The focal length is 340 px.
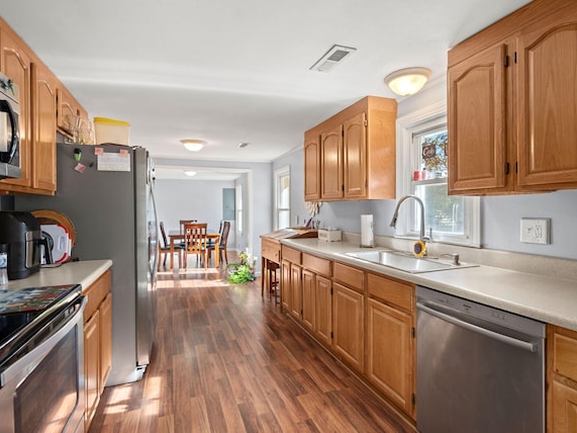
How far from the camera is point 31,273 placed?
1896 mm

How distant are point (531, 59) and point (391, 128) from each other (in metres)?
1.38

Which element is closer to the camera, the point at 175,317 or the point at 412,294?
the point at 412,294

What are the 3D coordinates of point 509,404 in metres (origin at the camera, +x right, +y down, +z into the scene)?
(0.87, 0.73, 1.30)

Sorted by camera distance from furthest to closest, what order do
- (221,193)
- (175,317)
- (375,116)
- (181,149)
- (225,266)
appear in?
(221,193)
(225,266)
(181,149)
(175,317)
(375,116)

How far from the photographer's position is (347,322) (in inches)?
98.0

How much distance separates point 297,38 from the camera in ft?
6.30

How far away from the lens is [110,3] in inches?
63.0

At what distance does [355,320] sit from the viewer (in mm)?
2376

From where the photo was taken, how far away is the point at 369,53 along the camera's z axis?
2.08 metres

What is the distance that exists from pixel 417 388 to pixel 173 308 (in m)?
3.16

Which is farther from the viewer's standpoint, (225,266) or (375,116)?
(225,266)

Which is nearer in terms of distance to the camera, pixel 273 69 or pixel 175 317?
pixel 273 69

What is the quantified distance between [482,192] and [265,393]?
1.82 meters

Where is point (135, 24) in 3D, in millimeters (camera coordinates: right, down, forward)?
(-796, -1001, 1775)

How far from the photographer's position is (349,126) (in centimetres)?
303

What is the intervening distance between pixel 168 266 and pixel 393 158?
5.88 meters

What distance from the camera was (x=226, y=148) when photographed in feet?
17.1

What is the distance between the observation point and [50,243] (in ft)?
6.96

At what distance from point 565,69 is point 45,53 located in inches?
107

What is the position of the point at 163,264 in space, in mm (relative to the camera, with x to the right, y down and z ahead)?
(-2757, 1057, 7480)

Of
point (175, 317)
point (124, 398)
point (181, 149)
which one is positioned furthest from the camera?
point (181, 149)

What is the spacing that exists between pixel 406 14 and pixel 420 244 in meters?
1.45
